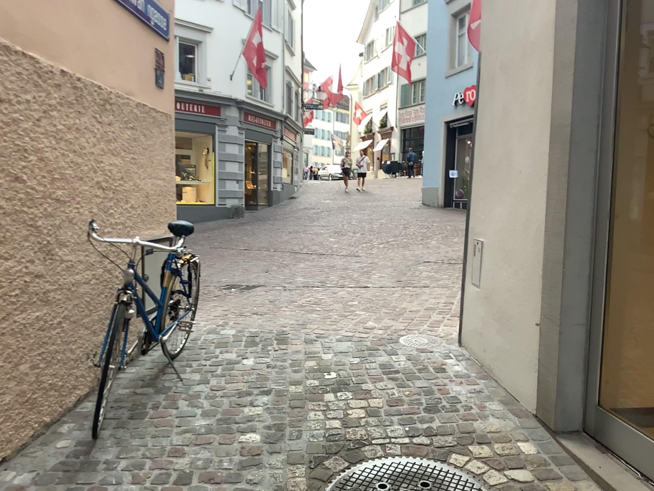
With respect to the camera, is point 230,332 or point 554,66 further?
point 230,332

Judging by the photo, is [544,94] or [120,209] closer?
[544,94]

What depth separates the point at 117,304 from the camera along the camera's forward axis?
2650mm

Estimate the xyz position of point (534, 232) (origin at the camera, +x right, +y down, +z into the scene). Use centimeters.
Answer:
(106, -6, 270)

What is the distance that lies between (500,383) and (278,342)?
1538mm

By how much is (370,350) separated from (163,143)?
2.24m

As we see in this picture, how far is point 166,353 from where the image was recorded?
11.3ft

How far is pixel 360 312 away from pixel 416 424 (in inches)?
75.0

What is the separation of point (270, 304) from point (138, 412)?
207cm

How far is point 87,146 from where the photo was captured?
3045 millimetres

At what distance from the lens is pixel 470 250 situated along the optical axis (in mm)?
3551

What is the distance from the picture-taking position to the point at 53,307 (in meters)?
2.74

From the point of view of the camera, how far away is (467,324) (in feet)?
11.7

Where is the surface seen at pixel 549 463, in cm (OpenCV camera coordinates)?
(97, 93, 232)

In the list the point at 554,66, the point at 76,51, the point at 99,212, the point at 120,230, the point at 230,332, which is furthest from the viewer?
the point at 230,332

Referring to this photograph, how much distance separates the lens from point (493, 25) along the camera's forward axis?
10.5 feet

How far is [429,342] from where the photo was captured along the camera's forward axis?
376cm

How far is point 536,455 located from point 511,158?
1522mm

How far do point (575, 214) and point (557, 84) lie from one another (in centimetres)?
59

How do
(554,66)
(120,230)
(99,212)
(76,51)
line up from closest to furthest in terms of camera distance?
(554,66) < (76,51) < (99,212) < (120,230)

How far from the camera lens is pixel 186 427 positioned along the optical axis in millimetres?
2682

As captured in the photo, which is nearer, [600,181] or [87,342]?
[600,181]

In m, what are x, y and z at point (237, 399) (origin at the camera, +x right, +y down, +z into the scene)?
(-0.46, 0.84, 2.99)
